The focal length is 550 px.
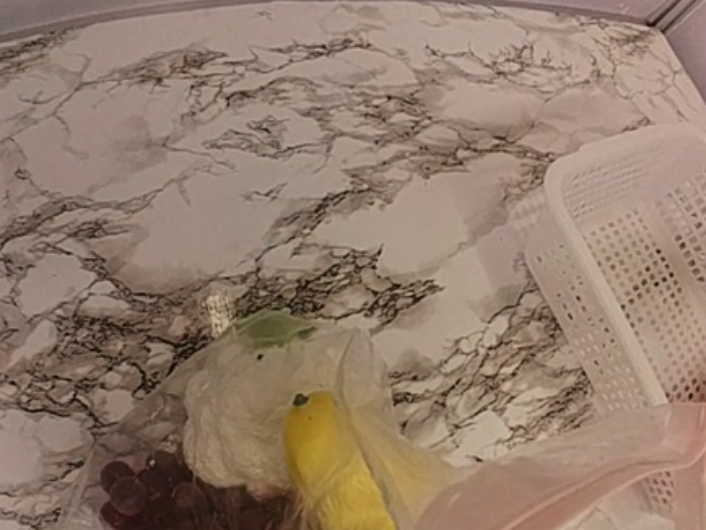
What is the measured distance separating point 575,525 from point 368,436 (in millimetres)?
253

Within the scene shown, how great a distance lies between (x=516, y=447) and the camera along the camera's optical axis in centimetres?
39.2

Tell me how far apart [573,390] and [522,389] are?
51 millimetres

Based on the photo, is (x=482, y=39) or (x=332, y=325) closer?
(x=332, y=325)

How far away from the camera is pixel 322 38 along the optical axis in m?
0.499

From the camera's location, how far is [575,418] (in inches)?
16.39

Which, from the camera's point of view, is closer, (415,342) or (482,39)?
(415,342)

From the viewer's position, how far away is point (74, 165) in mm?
384

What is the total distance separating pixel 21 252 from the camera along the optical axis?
349 millimetres

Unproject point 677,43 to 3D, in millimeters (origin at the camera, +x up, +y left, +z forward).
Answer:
(372, -513, 734)

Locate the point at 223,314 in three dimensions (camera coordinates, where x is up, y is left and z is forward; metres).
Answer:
(-0.033, 0.090, 0.374)

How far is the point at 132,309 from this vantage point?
0.357 meters

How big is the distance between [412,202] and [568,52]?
0.337 meters

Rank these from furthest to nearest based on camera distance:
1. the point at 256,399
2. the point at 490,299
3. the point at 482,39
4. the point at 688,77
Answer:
the point at 688,77 > the point at 482,39 > the point at 490,299 > the point at 256,399

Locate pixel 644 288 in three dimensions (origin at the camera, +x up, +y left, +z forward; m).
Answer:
(-0.021, -0.288, 0.490)

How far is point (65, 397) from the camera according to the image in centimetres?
32.3

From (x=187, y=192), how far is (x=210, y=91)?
99 millimetres

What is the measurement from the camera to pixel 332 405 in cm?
24.7

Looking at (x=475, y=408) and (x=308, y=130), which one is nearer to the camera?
(x=475, y=408)

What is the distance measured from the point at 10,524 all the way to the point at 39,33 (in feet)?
1.312

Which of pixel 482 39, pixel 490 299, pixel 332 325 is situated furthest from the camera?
pixel 482 39

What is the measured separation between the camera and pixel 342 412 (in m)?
0.247

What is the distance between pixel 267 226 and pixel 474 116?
0.238 metres
